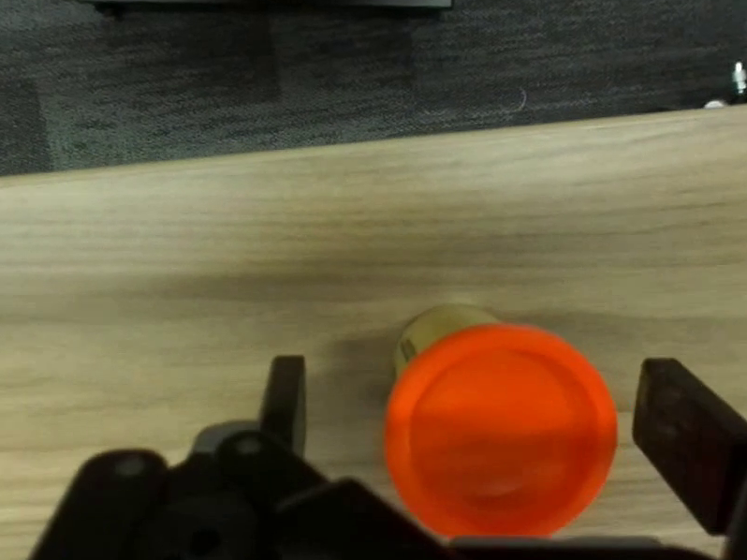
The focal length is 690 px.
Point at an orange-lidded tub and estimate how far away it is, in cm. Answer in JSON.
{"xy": [503, 428], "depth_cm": 15.4}
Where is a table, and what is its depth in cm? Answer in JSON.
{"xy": [23, 324], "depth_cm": 19.6}
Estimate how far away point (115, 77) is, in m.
1.21
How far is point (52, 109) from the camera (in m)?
1.22
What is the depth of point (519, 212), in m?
0.20
